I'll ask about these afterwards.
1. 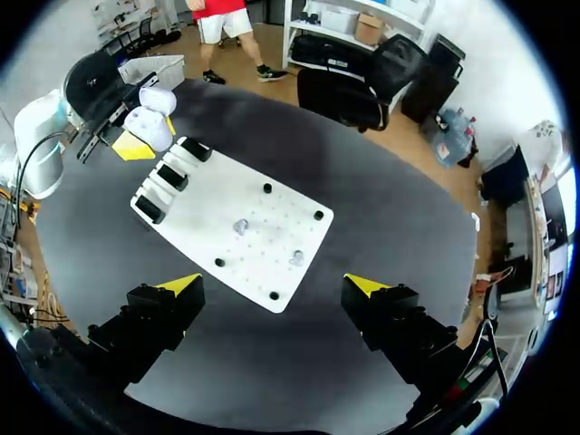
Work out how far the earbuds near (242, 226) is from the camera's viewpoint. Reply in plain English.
About 22.8 cm.
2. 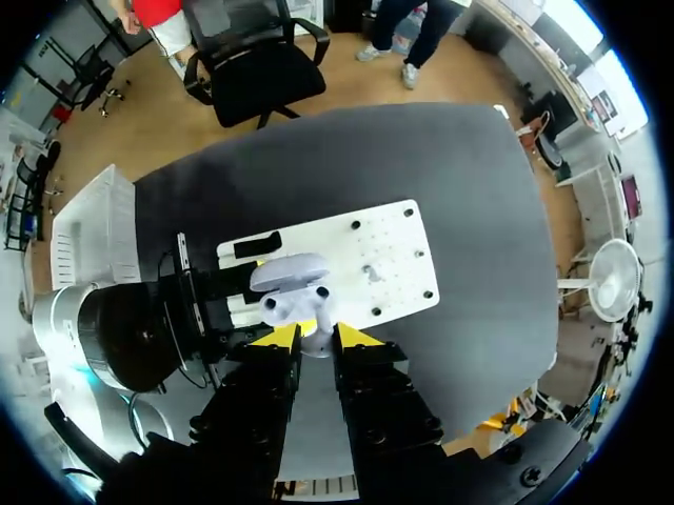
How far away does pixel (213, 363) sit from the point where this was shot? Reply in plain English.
About 13.7 cm from the camera.
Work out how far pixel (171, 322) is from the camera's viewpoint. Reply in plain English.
The camera is 12.8 cm from pixel (171, 322).
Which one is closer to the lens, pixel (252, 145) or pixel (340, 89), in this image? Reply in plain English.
Pixel (252, 145) is closest.
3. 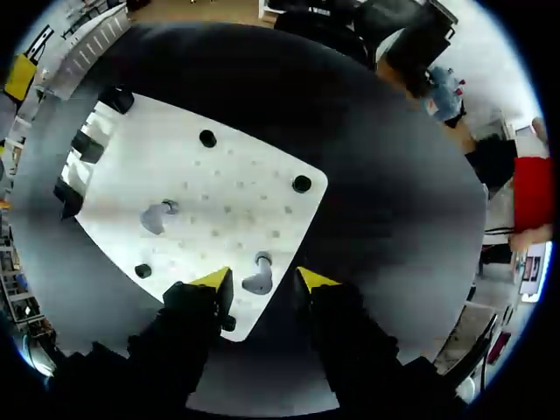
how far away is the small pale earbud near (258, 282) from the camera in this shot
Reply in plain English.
Around 10.1 cm.
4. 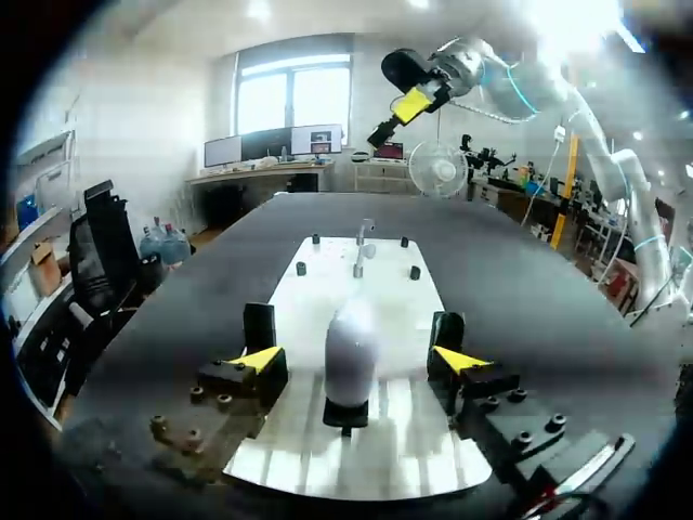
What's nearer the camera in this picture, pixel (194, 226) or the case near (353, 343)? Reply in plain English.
The case near (353, 343), it seems.
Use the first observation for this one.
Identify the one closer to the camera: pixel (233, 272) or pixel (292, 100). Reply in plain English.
Pixel (233, 272) is in front.
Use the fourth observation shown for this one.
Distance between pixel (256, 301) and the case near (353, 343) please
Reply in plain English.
About 15.1 cm.
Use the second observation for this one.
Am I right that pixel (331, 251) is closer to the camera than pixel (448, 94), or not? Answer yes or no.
Yes
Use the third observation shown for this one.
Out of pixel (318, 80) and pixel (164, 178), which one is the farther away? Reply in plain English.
Pixel (318, 80) is farther.
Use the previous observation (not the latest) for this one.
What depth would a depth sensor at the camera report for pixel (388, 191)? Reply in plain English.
Maybe 15.3 cm.
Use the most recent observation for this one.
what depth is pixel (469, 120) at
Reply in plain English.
I'd estimate 215.2 cm.
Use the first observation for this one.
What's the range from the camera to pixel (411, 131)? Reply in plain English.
Looks like 139.3 cm.
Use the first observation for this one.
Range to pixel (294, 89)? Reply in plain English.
Looks like 149.5 cm.
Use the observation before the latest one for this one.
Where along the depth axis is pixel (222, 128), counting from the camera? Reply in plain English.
14.2 cm from the camera.
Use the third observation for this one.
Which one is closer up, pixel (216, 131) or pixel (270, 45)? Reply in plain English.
Pixel (216, 131) is closest.
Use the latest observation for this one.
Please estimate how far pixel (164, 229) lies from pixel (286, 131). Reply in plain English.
They're about 163.3 cm apart.
